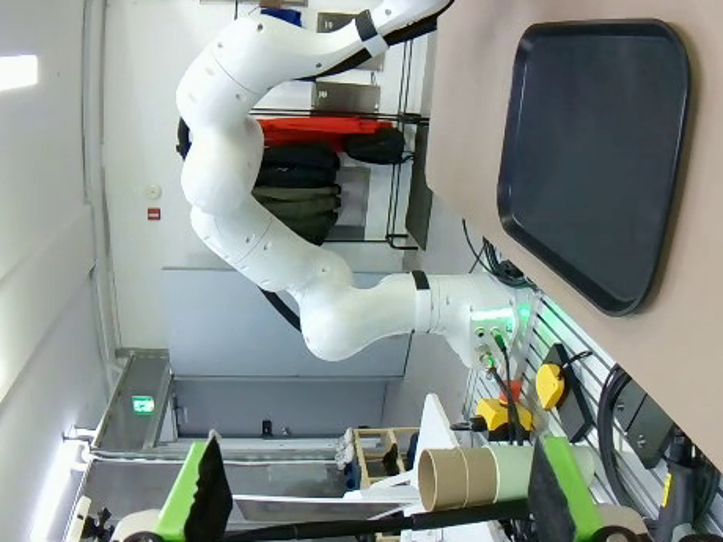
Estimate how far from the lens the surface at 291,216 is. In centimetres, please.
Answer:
Depth: 421.5 centimetres.
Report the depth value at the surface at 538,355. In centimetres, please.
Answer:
That's 92.4 centimetres.
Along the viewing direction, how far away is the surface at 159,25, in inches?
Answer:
It's 150.6 inches away.
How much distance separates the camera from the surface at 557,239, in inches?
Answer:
Estimated at 23.9 inches.
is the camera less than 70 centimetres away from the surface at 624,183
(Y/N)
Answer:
Y
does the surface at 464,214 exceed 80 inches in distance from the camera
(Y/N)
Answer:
N
